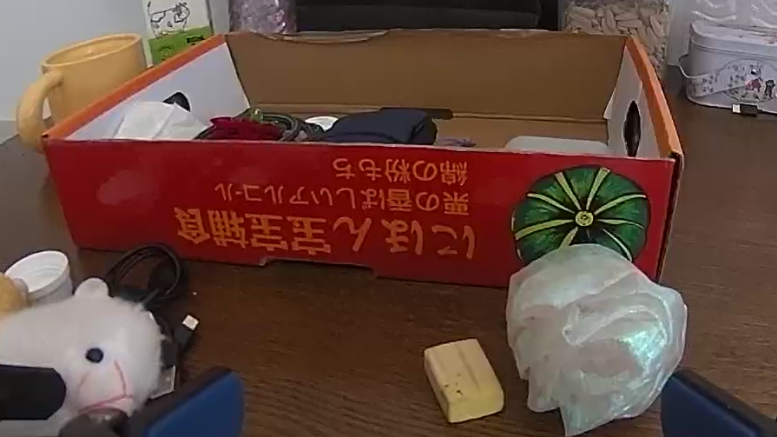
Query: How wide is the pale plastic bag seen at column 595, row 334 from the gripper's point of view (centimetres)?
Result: 6.0cm
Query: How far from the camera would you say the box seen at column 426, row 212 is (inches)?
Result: 11.2in
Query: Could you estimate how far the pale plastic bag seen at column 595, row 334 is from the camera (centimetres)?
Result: 19.5cm
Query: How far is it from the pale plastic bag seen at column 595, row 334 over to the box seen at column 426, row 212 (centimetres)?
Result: 11.3cm
